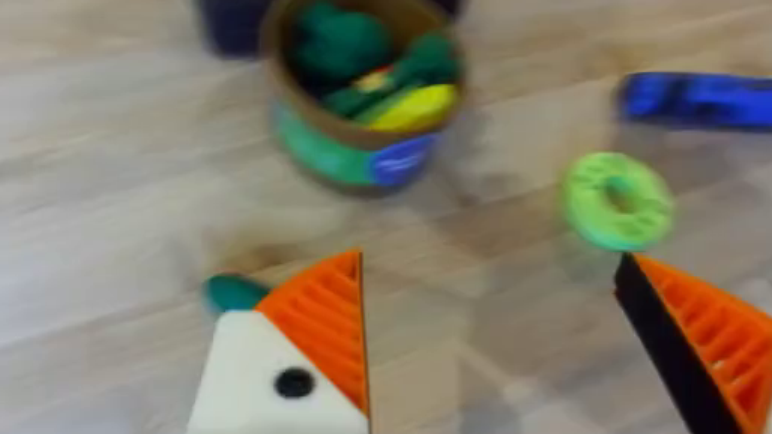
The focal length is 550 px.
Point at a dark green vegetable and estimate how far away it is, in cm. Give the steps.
Pixel: (235, 290)
Endpoints: (207, 295), (269, 287)
Apparent size = sqrt((269 - 207)^2 + (295 - 287)^2) = 63 px
Actual size: about 4.0 cm
Depth = focal length * actual size / apparent size = 550 * 4.0 / 63 = 34.9 cm
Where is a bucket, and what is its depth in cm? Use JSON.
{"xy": [356, 104], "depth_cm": 37.7}
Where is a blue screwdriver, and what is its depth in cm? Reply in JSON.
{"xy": [708, 99], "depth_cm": 50.4}
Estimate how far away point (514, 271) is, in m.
0.428
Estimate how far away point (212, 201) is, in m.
0.406
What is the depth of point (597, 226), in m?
0.439
